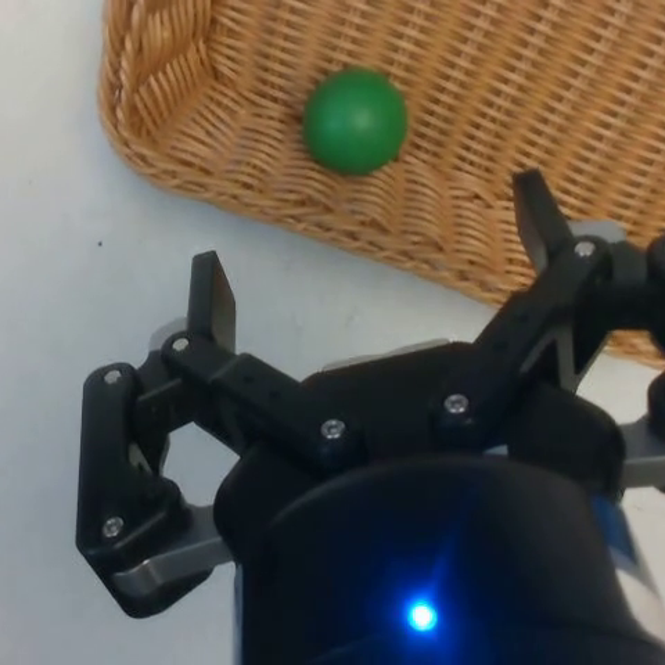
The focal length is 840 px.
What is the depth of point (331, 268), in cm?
43.0
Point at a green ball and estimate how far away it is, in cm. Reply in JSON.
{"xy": [353, 114], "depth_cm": 34.6}
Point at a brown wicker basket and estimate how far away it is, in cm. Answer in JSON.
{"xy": [582, 90], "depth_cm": 36.5}
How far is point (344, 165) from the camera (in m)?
0.360
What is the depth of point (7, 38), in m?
0.392
